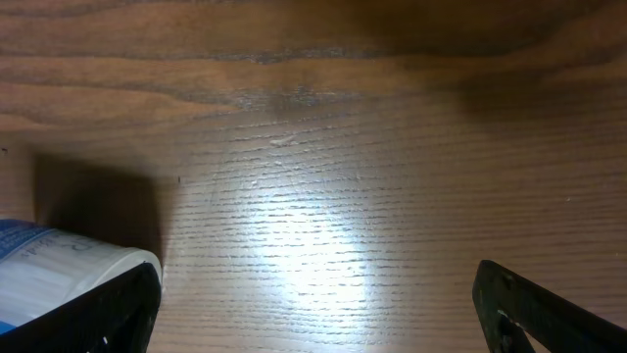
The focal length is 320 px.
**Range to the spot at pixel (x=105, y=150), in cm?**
Approximately 17.0cm.

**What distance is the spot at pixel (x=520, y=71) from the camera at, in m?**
0.135m, roughly.

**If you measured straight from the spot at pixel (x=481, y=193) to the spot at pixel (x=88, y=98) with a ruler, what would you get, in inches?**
roughly 8.0in

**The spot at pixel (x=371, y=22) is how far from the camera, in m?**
The camera is 0.136m from the spot at pixel (x=371, y=22).

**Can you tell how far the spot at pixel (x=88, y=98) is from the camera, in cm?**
Estimated at 16.2cm.

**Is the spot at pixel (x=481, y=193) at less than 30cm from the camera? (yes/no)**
Yes.

